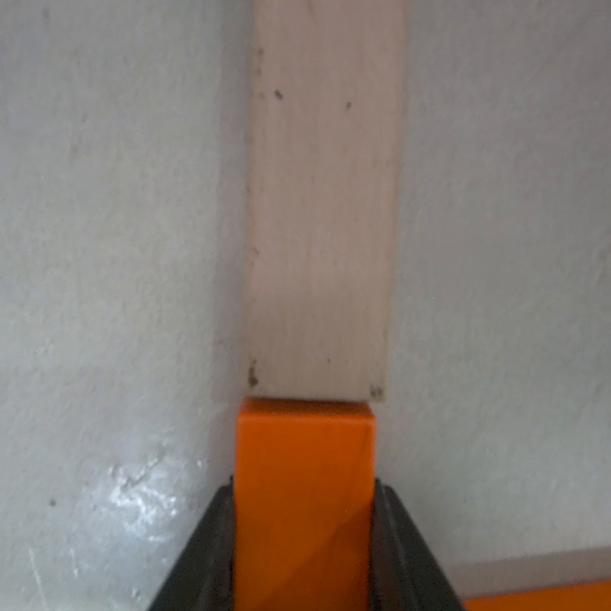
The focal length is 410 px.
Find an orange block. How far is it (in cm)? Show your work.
Position in the image: (305, 455)
Endpoints: (236, 526), (370, 529)
Size in pixels = √((370 − 236)² + (529 − 526)²) = 134 px
Actual size ≈ 2.7 cm
Depth = focal length × actual size ÷ size in pixels = 410 × 2.7 ÷ 134 = 8.3 cm
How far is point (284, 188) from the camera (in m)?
0.081
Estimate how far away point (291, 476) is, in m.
0.081
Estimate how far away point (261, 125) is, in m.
0.080
